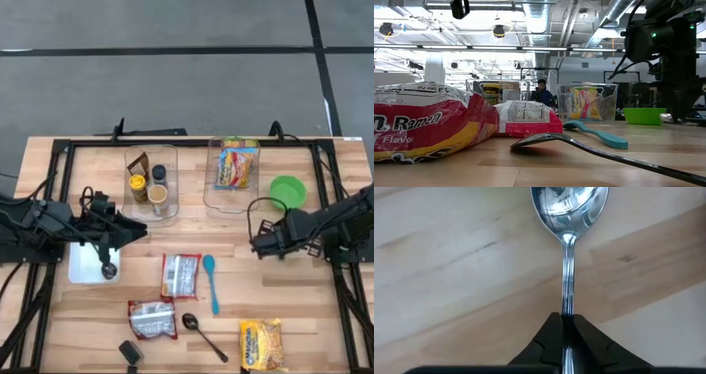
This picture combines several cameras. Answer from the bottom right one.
- depth of the silver spoon at (566, 195): 106 mm
- TCP lateral offset to the silver spoon at (566, 195): left: 1 mm
